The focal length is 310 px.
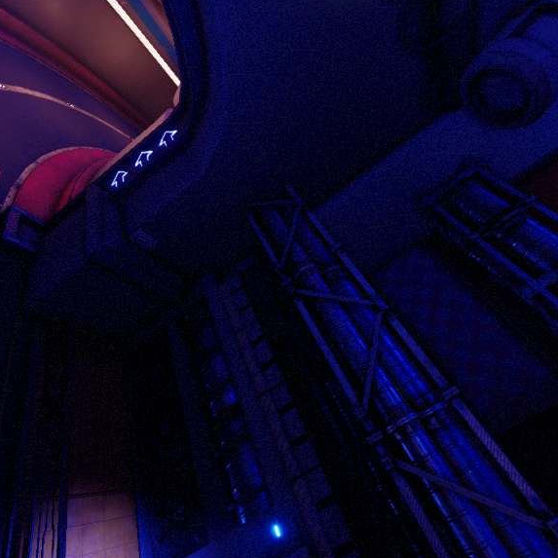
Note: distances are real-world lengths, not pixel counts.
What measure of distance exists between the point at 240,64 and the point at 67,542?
557 inches

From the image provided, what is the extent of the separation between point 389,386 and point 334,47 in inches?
397

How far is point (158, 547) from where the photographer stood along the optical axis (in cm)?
1012

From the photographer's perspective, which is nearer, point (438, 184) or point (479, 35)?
point (479, 35)

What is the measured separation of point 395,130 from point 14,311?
16325mm

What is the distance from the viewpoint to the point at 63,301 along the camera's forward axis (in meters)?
11.9

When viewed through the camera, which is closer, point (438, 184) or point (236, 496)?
point (236, 496)

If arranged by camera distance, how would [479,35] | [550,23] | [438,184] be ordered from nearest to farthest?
1. [550,23]
2. [479,35]
3. [438,184]

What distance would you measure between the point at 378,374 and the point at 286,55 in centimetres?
946

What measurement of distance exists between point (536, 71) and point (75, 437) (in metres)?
17.4

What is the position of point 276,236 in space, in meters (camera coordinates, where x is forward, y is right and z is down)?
(11.37, -0.10, -1.58)

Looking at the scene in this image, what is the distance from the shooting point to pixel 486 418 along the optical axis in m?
10.4

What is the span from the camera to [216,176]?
36.7ft

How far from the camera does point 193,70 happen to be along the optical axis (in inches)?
425

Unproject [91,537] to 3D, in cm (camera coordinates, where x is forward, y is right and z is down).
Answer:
(908, -541, 742)

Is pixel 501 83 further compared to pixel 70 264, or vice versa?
pixel 70 264

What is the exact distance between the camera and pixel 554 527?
5.18 meters

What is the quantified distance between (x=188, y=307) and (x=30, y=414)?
20.4 feet

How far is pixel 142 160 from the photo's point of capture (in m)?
13.6

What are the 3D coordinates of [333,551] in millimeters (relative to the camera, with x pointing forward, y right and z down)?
(7757, 1336, 6667)

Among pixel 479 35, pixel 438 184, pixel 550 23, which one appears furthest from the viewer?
pixel 438 184

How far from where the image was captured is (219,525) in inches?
361

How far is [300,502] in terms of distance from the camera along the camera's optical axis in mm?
8449
